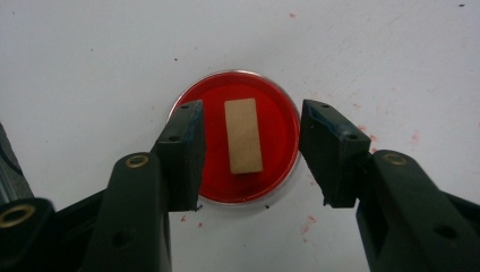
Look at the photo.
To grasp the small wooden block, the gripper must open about 1.5 cm.
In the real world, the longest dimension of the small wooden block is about 3.5 cm.
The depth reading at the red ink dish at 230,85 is 14.9 cm.
